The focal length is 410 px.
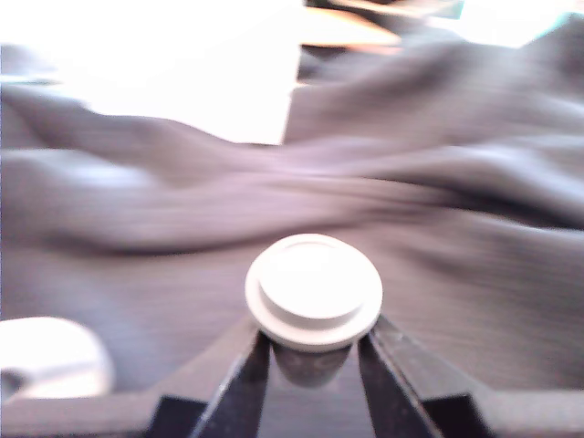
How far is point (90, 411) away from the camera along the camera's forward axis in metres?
0.056

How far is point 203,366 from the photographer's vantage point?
0.091m

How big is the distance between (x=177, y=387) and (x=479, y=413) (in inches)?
2.18

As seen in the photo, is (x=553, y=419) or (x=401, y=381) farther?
(x=401, y=381)

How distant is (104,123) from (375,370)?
0.267 meters

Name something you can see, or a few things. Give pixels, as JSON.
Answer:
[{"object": "grey coffee capsule", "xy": [314, 291]}]

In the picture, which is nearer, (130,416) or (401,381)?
(130,416)

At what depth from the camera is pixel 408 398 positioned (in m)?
0.081

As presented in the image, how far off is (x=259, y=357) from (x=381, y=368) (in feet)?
0.105

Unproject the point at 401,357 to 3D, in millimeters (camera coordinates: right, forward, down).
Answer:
(24, 92, 31)

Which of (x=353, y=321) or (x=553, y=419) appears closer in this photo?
(x=553, y=419)

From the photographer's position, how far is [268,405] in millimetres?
160

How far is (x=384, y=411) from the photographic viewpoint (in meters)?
0.098

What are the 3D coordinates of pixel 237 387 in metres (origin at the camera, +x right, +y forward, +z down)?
(-0.013, 0.091, 0.037)

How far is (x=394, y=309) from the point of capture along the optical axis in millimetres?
192

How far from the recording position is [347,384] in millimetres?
168

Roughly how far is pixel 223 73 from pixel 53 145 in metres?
0.132

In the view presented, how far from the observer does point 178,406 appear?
6.3 centimetres
